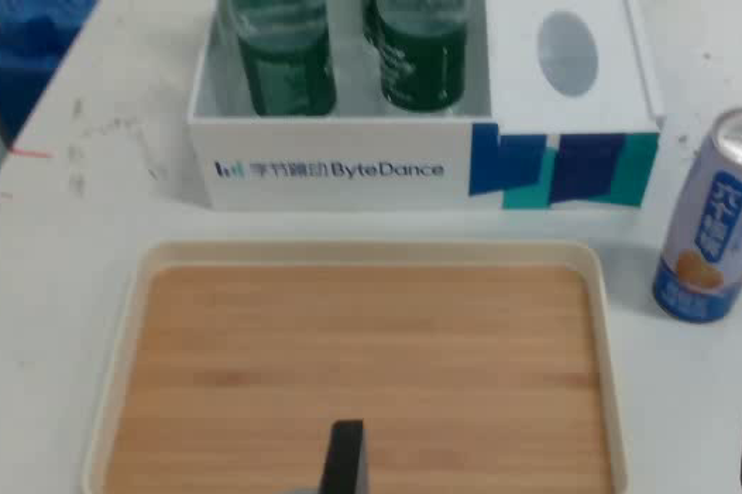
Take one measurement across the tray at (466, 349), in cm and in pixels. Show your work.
Real span ≈ 29.9 cm
Edges: (106, 383), (614, 383)
Span in the image = 614 − 106 = 508 px
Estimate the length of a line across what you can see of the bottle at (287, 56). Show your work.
Real span ≈ 5.6 cm
Edges: (243, 62), (328, 51)
Span in the image = √((328 − 243)² + (62 − 51)²) = 86 px
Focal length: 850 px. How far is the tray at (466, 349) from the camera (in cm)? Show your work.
Depth = focal length × real span / span in the image = 850 × 29.9 / 508 = 50.0 cm
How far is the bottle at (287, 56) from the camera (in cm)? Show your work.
Depth = focal length × real span / span in the image = 850 × 5.6 / 86 = 55.3 cm
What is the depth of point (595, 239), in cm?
58.1
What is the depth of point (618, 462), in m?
0.475
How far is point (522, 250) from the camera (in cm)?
56.2
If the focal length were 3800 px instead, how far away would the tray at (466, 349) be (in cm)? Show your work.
Depth = focal length × real span / span in the image = 3800 × 29.9 / 508 = 223.7 cm
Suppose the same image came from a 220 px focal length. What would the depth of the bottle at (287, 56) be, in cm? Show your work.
Depth = focal length × real span / span in the image = 220 × 5.6 / 86 = 14.3 cm
